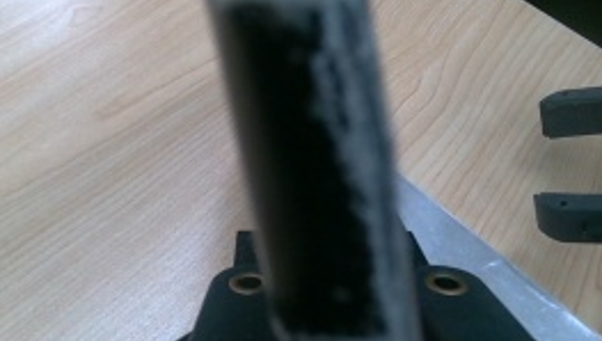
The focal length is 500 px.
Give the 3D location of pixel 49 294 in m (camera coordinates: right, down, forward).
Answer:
(-0.093, 0.046, 0.176)

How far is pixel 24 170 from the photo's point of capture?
199mm

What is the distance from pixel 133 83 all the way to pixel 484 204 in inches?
7.14

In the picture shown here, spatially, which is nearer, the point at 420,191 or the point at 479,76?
the point at 420,191

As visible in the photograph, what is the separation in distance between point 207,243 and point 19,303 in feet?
0.24

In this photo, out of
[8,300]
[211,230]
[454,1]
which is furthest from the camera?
[454,1]

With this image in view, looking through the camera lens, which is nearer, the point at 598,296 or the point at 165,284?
the point at 165,284

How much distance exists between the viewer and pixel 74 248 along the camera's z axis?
0.614 feet

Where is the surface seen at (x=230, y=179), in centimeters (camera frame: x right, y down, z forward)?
(-3.2, 0.4, 22.1)

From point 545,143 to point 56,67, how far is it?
0.26 metres

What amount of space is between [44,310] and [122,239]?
1.50 inches

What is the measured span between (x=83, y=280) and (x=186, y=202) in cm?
5.1

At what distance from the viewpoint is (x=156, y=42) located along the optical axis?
255 mm

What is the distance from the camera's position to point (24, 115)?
21.3 cm

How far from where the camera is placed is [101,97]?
22.9cm

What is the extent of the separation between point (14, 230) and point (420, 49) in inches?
9.31

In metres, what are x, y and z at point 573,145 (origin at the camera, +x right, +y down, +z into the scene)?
(0.152, -0.014, 0.289)

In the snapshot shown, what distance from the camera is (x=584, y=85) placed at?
32.0 centimetres

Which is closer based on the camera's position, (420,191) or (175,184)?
(175,184)

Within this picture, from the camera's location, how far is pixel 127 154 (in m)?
0.21

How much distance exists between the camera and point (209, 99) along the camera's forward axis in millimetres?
243

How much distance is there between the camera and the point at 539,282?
0.23 metres

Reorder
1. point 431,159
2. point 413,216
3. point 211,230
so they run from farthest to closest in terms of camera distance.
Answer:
point 431,159 > point 413,216 > point 211,230
